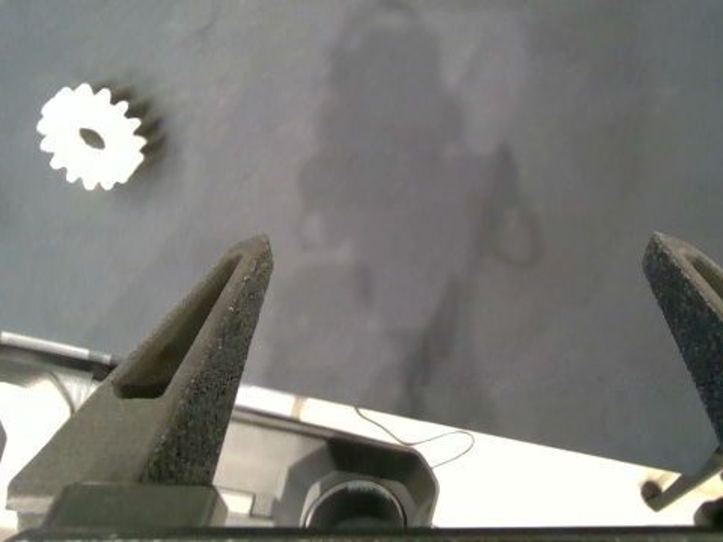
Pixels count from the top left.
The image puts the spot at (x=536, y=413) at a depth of 37.5cm.
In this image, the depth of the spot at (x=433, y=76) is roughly 27.2cm.
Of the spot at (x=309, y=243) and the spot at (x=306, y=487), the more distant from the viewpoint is the spot at (x=306, y=487).
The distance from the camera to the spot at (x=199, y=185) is 30.8cm.
